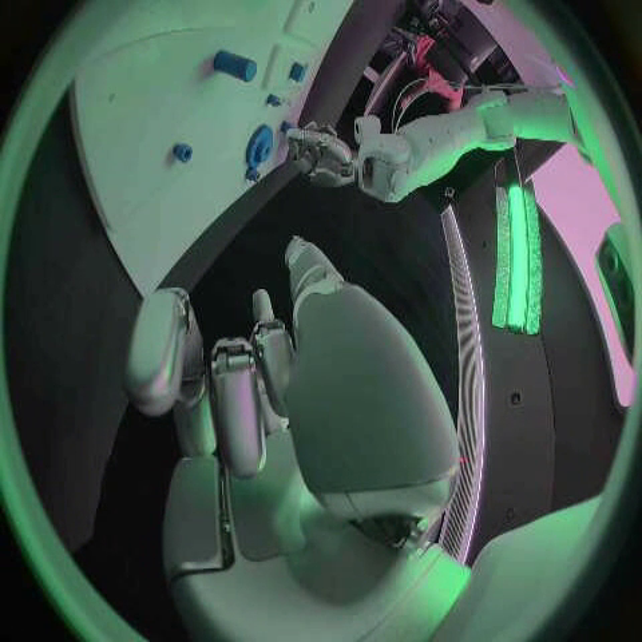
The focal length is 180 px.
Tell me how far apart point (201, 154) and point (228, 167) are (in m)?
0.068

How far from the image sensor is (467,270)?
1566 millimetres

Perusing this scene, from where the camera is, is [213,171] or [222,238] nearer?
[213,171]

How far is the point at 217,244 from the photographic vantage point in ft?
1.040

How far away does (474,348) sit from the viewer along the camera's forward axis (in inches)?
47.59

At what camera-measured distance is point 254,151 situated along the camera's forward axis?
0.735ft

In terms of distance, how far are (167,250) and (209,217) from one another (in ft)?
0.276

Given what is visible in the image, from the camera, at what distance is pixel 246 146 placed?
213 mm

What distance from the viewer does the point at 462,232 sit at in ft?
6.047

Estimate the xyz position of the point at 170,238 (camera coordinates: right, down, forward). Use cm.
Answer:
(-18.0, -8.2, 17.2)

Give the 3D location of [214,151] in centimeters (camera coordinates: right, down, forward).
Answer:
(-12.2, -16.4, 16.1)

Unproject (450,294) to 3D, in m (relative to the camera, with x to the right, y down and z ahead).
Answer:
(1.381, -0.218, 1.553)

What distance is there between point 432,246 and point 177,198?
85.18 inches

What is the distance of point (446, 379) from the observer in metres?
1.157

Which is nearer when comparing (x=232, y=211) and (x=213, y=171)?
(x=213, y=171)

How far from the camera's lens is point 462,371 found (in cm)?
122.0

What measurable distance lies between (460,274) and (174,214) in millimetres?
2336

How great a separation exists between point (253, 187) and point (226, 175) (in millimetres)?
128

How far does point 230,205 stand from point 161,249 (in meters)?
0.163

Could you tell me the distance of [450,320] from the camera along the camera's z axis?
1.404 metres
